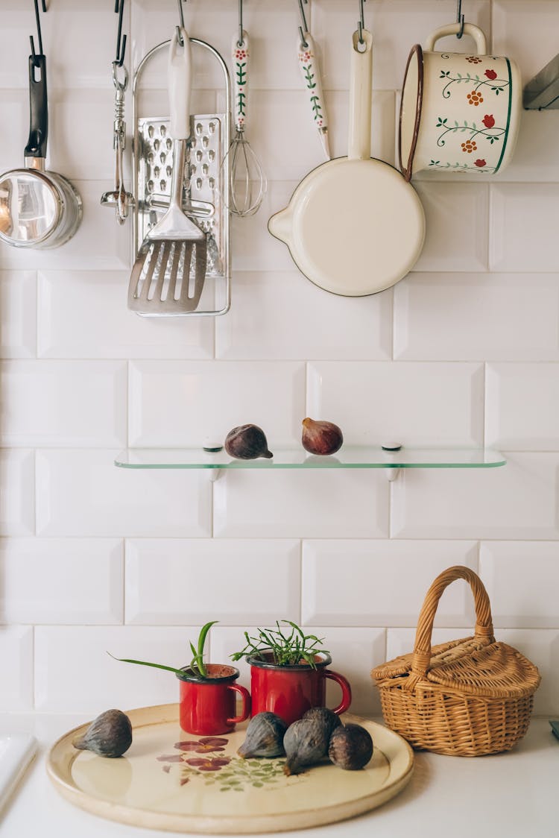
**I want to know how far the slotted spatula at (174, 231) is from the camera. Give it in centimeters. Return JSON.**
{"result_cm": 128.6}

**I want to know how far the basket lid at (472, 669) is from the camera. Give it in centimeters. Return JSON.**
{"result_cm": 123.2}

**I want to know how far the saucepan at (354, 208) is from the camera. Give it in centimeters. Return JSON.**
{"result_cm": 128.6}

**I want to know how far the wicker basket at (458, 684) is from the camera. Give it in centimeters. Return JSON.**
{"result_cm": 120.2}

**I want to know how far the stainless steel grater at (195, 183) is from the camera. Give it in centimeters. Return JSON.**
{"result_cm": 132.0}

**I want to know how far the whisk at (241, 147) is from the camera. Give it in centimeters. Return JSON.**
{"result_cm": 133.1}

